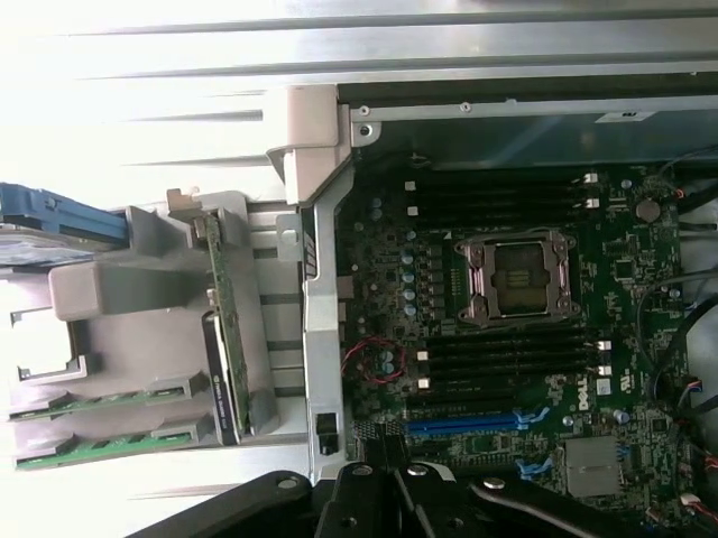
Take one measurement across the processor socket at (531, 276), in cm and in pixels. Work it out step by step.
True size ≈ 8.3 cm
Edge pixels: (468, 282), (568, 274)
Apparent size = √((568 - 468)² + (282 - 274)²) = 100 px
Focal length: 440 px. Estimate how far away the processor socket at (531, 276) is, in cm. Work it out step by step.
Depth = focal length · true size / apparent size = 440 · 8.3 / 100 = 36.5 cm
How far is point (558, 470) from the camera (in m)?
0.362
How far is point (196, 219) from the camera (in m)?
0.292
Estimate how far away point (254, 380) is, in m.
0.370
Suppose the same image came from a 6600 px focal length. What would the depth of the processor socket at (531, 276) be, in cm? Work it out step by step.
Depth = focal length · true size / apparent size = 6600 · 8.3 / 100 = 547.8 cm
